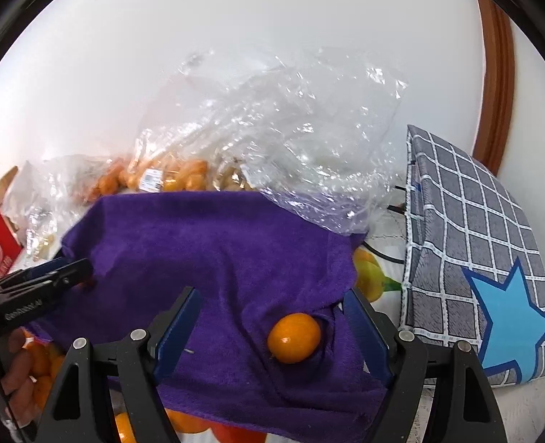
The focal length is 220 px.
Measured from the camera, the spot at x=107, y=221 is 254 millimeters away.
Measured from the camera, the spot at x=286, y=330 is 127 millimeters away.
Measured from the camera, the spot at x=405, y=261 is 175 millimeters away.
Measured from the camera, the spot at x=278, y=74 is 296 millimeters away.
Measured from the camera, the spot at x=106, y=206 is 258 millimeters away.
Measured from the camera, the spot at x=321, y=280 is 173 millimeters away.
